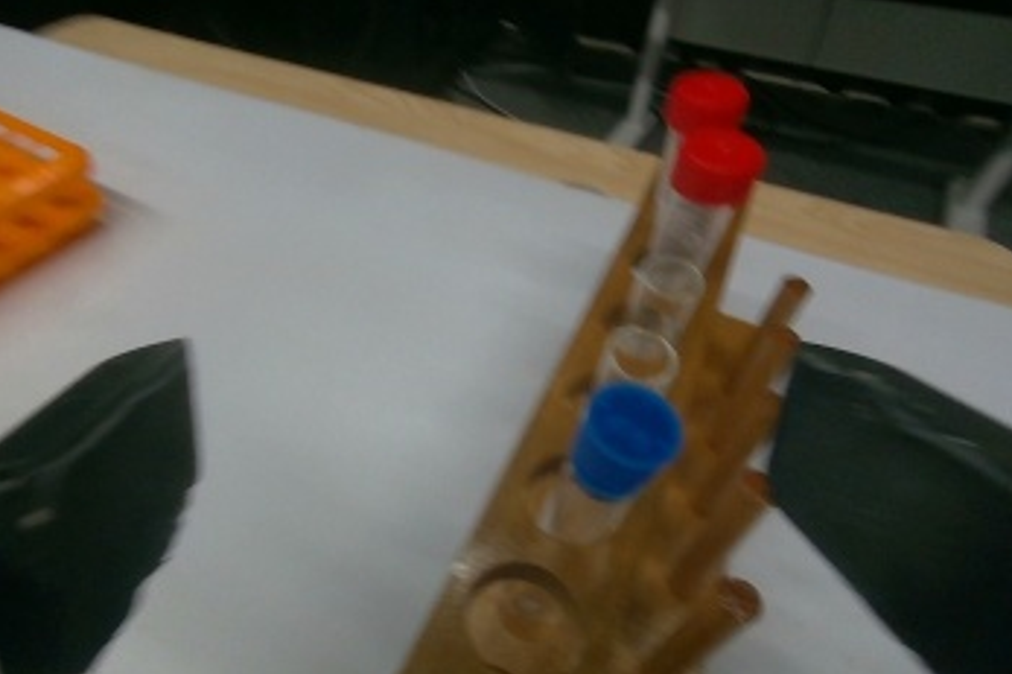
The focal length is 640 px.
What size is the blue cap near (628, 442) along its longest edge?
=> 2.0 centimeters or so.
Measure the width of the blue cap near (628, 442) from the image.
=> Something like 1.4 centimeters.
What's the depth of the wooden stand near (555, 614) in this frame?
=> Around 12.4 centimeters.
